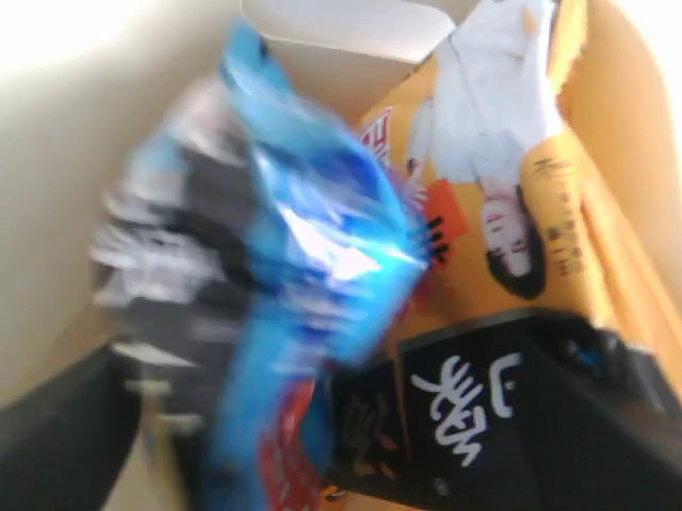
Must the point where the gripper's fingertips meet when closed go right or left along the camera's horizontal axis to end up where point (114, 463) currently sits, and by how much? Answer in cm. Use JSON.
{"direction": "left", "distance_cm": 3.9}

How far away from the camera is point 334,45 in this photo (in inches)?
7.55

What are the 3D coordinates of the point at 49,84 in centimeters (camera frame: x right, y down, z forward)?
(-9.4, -4.8, 17.2)

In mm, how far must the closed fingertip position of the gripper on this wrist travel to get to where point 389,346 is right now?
14

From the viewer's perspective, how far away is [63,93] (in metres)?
0.179

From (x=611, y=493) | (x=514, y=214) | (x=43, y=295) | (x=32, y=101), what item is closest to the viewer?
(x=611, y=493)

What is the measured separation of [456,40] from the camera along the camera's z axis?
4.78 inches

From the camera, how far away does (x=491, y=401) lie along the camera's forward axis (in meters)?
0.102

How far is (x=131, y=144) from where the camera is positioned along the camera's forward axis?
21.8 centimetres

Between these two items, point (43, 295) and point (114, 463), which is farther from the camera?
point (43, 295)

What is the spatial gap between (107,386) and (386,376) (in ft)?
0.184

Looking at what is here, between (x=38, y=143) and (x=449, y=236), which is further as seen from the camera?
(x=38, y=143)

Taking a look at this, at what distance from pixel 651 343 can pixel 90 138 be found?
19.0 cm

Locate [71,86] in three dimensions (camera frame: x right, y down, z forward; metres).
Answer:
(-0.091, -0.050, 0.181)

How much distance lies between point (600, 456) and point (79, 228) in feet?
0.625

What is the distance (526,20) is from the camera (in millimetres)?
110

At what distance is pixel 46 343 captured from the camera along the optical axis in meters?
0.204

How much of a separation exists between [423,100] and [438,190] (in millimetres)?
25

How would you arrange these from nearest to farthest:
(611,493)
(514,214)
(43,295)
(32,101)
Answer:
1. (611,493)
2. (514,214)
3. (32,101)
4. (43,295)

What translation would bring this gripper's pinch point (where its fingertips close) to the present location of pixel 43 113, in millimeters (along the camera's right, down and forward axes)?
(-97, -71, 55)

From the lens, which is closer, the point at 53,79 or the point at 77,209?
the point at 53,79

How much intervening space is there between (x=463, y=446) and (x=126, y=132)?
177 mm

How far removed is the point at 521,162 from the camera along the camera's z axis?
100 millimetres

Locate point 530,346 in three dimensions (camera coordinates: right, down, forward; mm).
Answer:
(36, 21, 99)

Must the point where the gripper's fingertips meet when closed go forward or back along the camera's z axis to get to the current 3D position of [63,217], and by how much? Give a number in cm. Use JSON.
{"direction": "forward", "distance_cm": 7.5}

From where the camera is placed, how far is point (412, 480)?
11.2cm

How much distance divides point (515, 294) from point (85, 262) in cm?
17.6
